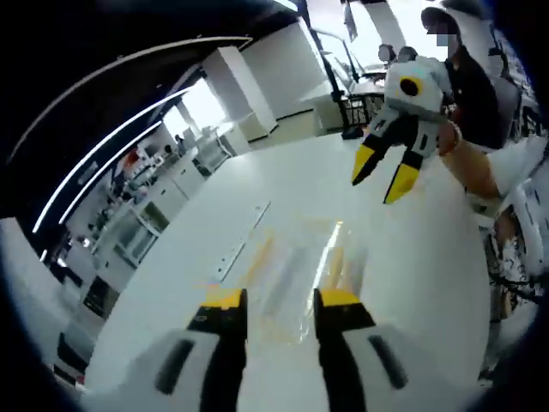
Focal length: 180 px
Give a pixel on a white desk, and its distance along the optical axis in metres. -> (412, 257), 0.25 metres
